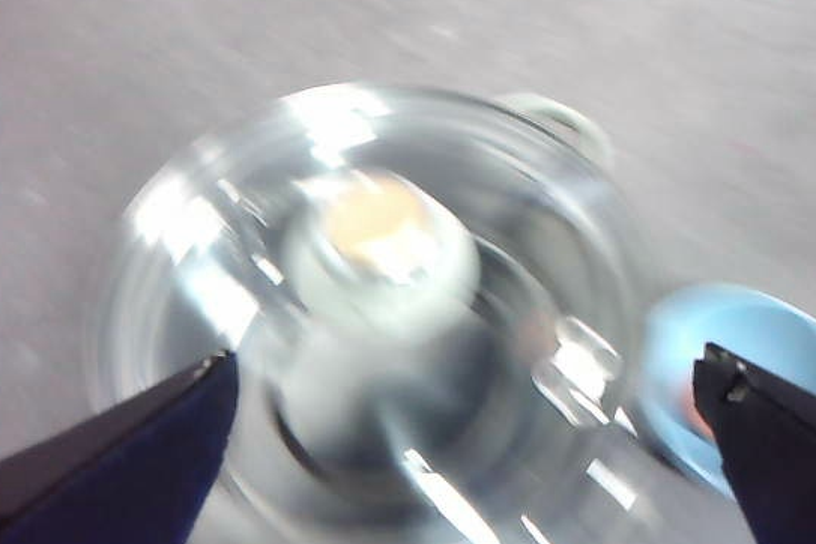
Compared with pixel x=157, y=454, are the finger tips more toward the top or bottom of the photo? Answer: top
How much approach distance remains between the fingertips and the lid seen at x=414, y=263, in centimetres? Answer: ~13.9 cm
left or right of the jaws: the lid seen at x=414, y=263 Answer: left
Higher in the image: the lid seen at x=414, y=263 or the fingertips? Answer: the lid seen at x=414, y=263
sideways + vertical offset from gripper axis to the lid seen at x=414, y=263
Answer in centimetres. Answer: 2.3 cm left; 3.4 cm down
